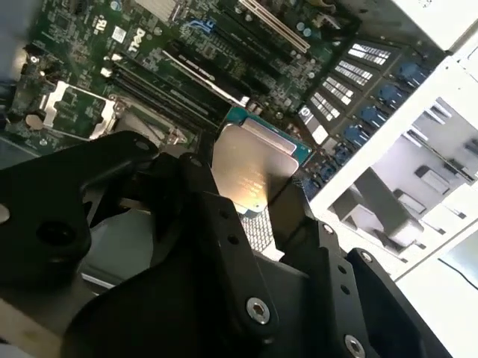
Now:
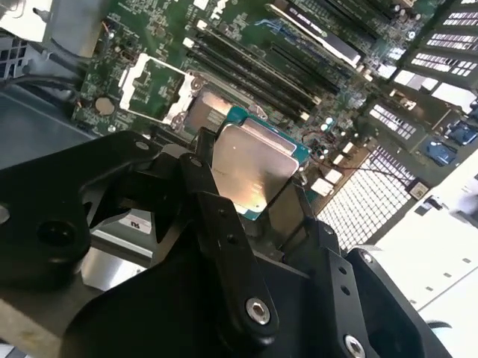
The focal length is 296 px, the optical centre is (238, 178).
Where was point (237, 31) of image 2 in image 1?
[153, 63]
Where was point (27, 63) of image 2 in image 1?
out of view
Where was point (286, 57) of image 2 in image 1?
[198, 89]
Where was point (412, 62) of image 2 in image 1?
[312, 99]
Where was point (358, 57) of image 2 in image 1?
[246, 98]
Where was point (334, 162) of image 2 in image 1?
hidden
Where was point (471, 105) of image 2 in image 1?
[333, 149]
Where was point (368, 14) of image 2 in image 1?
[271, 55]
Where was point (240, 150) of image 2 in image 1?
moved
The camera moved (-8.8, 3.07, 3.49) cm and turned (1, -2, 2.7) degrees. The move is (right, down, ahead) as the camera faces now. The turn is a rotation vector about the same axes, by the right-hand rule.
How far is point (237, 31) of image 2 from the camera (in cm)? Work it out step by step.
Match in image 1: (153, 63)
Lens distortion: small
Without the rotation = (153, 63) rotated by (-1, 2, -2.7) degrees = (159, 74)
Shift in x = 159 - 237 = -78 px
Pixels from centre = 159 - 238 = -79 px
Depth = (focal length × move right - pixels from centre × move ahead) / shift = (296 × (-8.8) - (-79) × 3.49) / (-78) = (-2604.8 - (-275.71)) / (-78) = -2329.09 / (-78) = 29.9 cm
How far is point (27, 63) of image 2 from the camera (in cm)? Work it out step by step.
Match in image 1: out of view, so can't triangulate
Depth ≈ 32.6 cm
